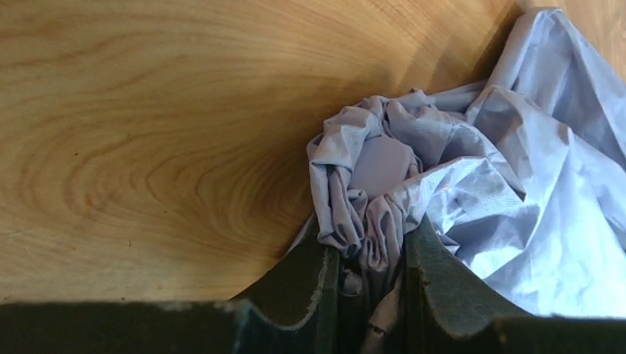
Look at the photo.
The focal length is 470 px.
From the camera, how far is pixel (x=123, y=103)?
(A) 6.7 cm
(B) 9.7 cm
(B)
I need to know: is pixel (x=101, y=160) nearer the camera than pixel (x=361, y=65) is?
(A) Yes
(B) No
(A)
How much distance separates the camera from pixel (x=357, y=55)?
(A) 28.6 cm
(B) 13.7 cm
(B)
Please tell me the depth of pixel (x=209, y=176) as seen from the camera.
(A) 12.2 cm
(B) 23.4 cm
(A)
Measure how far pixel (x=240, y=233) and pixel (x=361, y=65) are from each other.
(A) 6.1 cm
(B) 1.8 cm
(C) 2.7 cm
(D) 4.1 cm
(A)
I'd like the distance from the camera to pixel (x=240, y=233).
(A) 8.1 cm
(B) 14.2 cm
(B)
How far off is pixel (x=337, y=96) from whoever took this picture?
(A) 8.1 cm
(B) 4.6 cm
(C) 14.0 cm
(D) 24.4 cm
(C)
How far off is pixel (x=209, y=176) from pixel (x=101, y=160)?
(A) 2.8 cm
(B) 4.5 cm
(A)
